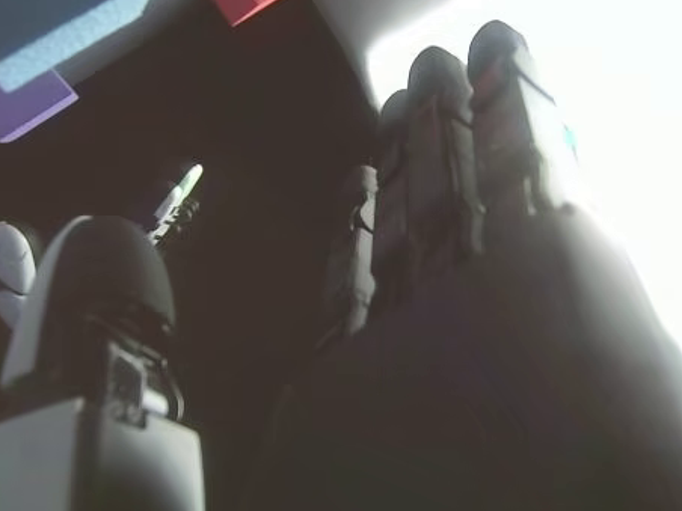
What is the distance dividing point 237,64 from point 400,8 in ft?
1.10

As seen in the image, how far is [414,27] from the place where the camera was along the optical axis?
1.792 feet

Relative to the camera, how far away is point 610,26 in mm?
405

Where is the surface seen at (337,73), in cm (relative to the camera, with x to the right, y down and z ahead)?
(-0.5, -28.7, 77.7)

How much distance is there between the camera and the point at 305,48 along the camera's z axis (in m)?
0.77

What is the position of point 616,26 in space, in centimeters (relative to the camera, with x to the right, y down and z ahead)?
(23.8, -19.9, 40.2)

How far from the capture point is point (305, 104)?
795mm

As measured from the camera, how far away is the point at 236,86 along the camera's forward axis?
2.609 ft

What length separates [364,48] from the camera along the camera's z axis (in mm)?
629

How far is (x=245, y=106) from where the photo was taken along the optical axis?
80.0cm

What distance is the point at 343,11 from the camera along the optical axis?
0.61 meters

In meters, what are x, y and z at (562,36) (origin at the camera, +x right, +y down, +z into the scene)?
(0.206, -0.205, 0.439)

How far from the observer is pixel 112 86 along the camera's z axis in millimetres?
791
